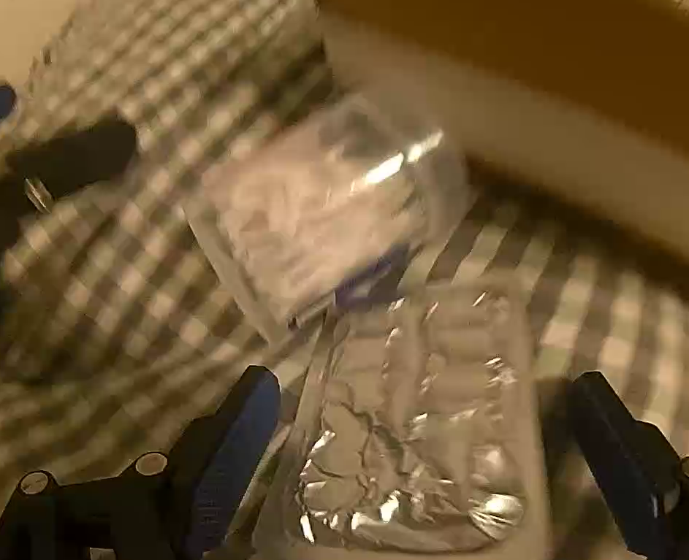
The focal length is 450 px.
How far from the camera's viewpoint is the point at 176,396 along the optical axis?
14.7cm

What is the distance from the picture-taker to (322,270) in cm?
14.8

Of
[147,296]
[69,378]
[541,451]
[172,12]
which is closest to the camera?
[541,451]

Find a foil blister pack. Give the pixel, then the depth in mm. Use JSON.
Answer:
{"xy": [419, 458], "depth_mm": 108}

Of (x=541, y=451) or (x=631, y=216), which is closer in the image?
(x=541, y=451)

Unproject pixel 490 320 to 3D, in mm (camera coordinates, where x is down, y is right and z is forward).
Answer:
(12, 42, 127)

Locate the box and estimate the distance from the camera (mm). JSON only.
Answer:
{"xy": [573, 57], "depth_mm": 100}

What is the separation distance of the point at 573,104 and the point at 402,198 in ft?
0.209

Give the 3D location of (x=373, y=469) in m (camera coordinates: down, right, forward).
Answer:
(0.050, 0.006, 0.111)

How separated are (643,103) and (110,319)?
0.687 ft

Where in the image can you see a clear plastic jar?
[324, 210]

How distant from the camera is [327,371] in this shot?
0.449 feet

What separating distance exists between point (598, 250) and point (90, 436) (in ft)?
0.643

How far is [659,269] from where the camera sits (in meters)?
0.138

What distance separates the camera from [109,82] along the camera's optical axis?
0.221 meters

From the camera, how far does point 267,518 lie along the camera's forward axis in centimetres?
10.8

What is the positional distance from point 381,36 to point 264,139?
0.087 metres

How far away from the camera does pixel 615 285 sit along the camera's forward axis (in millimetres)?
137

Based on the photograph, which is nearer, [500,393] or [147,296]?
[500,393]

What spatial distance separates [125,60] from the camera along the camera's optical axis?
22.9 cm
